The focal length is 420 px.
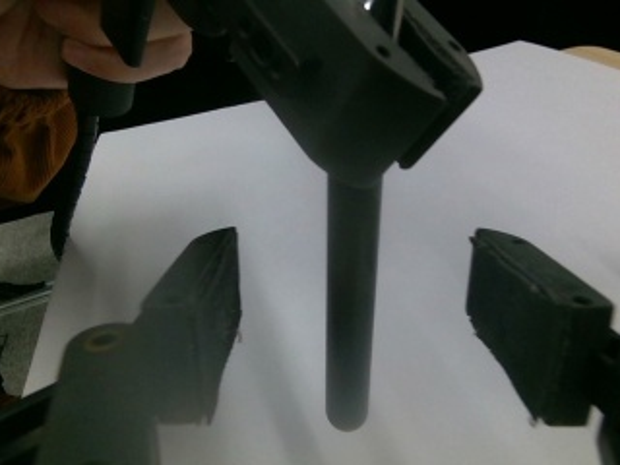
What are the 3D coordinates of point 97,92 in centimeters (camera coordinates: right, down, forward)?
(-8.0, -5.3, 15.9)

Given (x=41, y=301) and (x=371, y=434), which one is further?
(x=41, y=301)

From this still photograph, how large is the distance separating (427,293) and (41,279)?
1416 mm

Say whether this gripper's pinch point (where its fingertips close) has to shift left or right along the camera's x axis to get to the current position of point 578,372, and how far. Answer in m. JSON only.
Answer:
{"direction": "right", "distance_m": 0.033}

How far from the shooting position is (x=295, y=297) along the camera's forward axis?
0.226 m

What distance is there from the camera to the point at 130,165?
1.215 feet

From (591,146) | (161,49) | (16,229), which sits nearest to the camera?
(161,49)

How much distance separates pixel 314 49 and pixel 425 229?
19.9 centimetres

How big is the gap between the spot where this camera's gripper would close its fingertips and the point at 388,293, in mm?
113

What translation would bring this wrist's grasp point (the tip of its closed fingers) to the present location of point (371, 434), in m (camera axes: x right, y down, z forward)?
(0.013, 0.071, 0.051)

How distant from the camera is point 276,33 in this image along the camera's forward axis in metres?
0.074

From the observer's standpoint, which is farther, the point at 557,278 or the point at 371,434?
the point at 371,434

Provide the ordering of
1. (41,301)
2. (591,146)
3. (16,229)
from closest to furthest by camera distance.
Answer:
(591,146), (41,301), (16,229)

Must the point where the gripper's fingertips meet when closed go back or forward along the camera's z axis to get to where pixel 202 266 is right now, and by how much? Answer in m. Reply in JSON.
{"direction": "back", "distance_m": 0.030}

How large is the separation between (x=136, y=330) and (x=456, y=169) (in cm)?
27.3

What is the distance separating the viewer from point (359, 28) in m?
0.068

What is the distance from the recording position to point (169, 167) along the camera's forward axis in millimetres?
360

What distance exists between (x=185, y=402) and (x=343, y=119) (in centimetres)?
5.6

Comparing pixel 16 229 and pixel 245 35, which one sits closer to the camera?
pixel 245 35

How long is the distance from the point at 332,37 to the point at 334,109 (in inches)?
0.44

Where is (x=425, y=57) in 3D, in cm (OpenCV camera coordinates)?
(2.2, -3.4, 8.0)

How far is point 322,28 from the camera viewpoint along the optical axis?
0.068m

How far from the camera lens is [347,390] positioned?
10.9 cm

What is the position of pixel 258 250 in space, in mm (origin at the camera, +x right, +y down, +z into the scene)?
(-31, 11, 259)

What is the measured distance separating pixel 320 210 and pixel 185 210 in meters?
0.100

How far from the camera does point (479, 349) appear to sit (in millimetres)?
186

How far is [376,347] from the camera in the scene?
0.638 ft
